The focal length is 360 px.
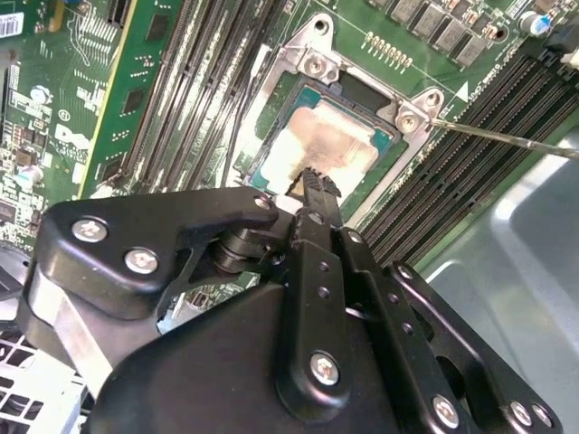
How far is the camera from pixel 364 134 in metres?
0.155

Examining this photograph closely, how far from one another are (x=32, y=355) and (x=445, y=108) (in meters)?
0.284

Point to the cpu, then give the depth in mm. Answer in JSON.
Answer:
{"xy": [336, 137], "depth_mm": 155}

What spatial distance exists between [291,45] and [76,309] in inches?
4.74

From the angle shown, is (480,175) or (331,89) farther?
(480,175)

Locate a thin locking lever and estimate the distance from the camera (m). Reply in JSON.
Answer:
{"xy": [507, 137], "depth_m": 0.113}

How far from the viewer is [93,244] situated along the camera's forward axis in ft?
0.219

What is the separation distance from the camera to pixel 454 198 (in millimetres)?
176

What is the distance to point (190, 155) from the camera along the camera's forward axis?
169 millimetres

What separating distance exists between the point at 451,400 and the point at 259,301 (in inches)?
1.70

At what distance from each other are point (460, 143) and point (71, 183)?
19.1cm

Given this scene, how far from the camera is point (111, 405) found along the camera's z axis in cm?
4.9

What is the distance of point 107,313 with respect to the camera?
6.6 centimetres

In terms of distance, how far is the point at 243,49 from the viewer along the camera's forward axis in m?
0.142

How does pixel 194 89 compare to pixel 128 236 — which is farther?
pixel 194 89

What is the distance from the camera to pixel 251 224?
0.106 metres

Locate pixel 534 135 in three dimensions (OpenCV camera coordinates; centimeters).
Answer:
(10.9, -3.5, 15.7)

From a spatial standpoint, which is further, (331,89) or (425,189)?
(425,189)

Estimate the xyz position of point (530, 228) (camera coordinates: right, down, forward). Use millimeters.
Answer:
(111, 6, 162)
